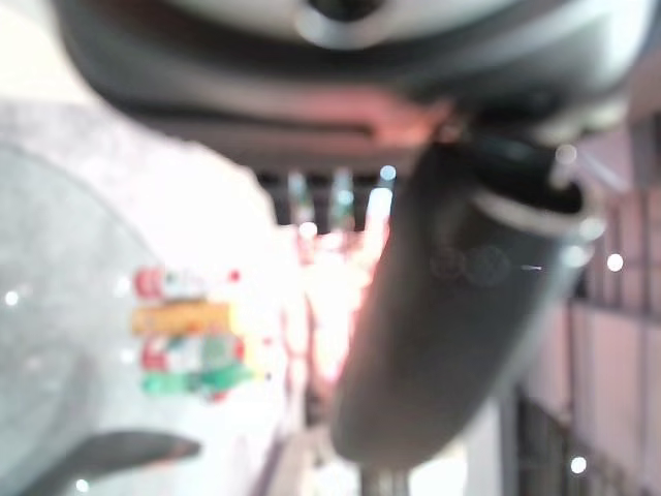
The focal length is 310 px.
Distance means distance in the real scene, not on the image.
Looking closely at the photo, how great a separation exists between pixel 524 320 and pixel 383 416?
0.217ft

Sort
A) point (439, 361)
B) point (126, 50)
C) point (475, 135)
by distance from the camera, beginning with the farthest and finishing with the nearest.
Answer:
point (439, 361), point (475, 135), point (126, 50)

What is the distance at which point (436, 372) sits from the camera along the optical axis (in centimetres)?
9.7

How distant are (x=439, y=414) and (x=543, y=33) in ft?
0.351

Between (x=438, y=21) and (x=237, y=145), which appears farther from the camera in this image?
(x=237, y=145)

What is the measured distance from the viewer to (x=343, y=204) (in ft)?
0.431

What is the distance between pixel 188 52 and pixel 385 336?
0.287 ft

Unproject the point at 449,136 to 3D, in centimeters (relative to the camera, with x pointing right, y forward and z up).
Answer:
(2.2, 6.6, 2.6)

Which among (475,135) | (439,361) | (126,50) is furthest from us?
(439,361)

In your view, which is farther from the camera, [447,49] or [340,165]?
[340,165]

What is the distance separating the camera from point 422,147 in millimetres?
72

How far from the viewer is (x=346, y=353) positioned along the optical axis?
0.415 feet

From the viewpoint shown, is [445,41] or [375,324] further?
[375,324]

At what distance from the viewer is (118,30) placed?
0.039 meters

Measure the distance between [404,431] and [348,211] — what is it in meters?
0.089

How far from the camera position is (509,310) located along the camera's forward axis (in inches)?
3.07

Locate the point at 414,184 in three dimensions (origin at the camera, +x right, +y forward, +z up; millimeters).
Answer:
(18, 81, 20)

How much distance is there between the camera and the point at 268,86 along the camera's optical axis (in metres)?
0.047

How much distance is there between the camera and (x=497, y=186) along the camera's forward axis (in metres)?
0.076

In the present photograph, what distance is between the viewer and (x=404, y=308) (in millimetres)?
95

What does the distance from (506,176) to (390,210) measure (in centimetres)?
3.3

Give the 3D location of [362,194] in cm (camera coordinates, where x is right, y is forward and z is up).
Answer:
(0.7, 12.4, 2.6)

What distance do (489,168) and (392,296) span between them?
0.045 metres
